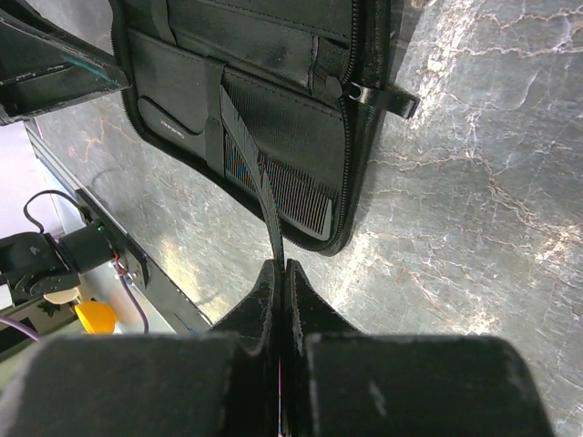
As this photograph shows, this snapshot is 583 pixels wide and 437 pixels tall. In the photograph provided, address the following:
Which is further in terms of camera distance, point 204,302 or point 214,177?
point 204,302

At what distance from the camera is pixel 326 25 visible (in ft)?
0.47

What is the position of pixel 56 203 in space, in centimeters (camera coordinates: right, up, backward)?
(-50.6, 3.4, -76.3)

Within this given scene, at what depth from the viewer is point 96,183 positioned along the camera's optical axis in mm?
507

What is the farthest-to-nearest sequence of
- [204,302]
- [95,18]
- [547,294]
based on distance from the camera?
[204,302] → [95,18] → [547,294]

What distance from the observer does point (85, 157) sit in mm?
493

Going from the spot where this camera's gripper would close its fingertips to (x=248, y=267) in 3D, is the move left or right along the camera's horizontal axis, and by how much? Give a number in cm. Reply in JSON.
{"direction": "left", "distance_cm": 3.4}

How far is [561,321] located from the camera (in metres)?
0.14

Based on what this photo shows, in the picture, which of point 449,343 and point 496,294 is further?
point 496,294

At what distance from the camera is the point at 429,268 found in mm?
178

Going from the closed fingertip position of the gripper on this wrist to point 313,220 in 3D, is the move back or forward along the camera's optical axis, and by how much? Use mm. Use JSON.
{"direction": "forward", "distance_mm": 52}

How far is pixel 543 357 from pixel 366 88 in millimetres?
141

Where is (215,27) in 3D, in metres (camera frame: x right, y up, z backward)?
(-0.040, 0.104, -0.192)

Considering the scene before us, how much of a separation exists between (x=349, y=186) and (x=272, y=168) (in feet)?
0.17

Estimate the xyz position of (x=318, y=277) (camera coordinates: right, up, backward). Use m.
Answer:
(0.019, -0.040, -0.244)

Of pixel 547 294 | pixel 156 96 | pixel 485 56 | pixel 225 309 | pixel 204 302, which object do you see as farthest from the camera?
pixel 204 302

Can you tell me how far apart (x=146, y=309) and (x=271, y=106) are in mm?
517

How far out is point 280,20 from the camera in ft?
0.52

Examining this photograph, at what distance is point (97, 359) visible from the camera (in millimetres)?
33

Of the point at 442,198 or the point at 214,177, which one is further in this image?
the point at 214,177

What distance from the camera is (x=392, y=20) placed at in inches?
5.49

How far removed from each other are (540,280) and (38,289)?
0.53 metres

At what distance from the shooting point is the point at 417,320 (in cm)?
19.8

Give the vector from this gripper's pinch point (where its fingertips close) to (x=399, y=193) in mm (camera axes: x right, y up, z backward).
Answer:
(55, 33, -22)

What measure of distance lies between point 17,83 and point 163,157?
11.7 centimetres

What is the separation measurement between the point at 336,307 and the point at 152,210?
0.25 m

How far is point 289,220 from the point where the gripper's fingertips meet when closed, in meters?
0.07
